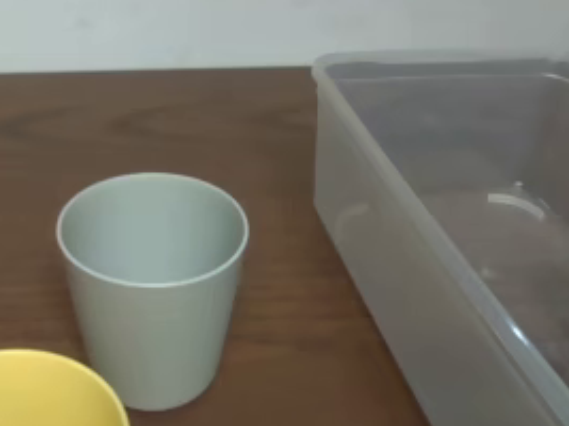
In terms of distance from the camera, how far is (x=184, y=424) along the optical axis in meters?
0.31

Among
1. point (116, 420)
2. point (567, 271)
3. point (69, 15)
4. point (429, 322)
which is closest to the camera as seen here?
point (116, 420)

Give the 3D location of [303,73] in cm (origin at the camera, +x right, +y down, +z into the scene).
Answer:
(1.7, -12.7, 62.7)

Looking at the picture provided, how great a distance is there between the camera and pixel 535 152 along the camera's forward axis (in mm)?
469

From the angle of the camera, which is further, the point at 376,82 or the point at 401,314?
the point at 376,82

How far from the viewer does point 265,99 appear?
0.58 m

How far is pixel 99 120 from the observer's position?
0.52m

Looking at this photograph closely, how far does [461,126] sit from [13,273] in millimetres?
288

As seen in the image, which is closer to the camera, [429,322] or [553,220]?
[429,322]

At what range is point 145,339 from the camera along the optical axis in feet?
0.90

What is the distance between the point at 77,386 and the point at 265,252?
202 millimetres

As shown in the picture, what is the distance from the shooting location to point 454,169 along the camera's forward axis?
468 millimetres

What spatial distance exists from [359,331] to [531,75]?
0.21m

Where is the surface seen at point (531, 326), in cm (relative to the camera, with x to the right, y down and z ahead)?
(13.2, 6.1, 37.4)

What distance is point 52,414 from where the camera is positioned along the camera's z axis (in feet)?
0.75

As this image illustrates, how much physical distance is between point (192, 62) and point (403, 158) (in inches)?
9.52

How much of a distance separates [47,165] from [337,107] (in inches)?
8.57

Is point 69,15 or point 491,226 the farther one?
point 69,15

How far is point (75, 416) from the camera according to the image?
224mm

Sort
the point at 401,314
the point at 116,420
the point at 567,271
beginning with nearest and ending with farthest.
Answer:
the point at 116,420, the point at 401,314, the point at 567,271

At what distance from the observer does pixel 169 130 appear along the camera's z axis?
0.52 meters

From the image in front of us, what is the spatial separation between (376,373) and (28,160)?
277mm

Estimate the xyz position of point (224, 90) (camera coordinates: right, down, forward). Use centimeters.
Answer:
(-5.1, -10.4, 58.2)
